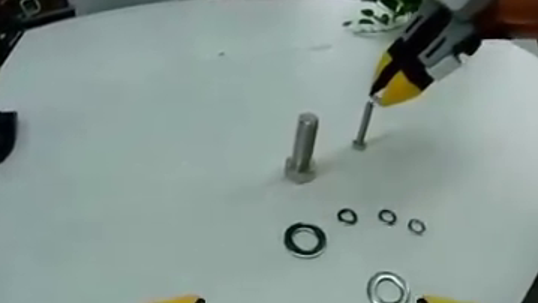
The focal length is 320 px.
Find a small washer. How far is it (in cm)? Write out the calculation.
Location: (294, 230)
Edge pixels: (283, 240), (325, 240)
Size in the image = 325 − 283 = 42 px
Real size ≈ 3.6 cm
Depth = focal length × real size / size in the image = 320 × 3.6 / 42 = 27.4 cm
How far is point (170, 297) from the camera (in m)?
0.200
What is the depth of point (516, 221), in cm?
31.7
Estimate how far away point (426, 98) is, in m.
0.543
